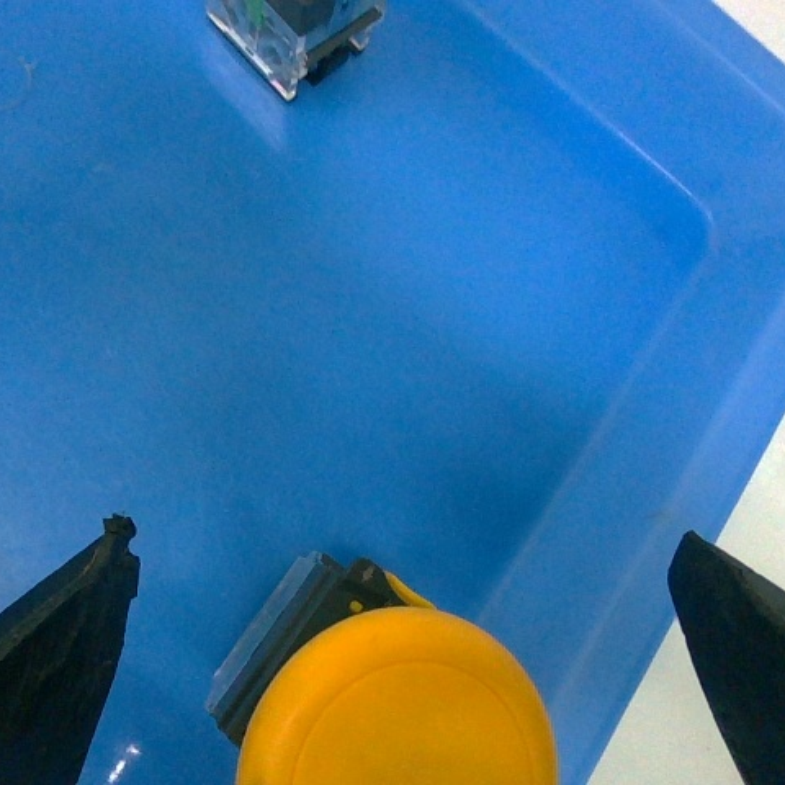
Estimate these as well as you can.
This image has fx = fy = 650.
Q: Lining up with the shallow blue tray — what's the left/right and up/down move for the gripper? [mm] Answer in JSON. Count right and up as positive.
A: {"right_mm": 22, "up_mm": 6}
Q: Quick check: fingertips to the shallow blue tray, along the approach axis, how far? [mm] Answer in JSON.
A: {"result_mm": 81}
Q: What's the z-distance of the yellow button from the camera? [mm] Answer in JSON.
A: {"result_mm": 73}
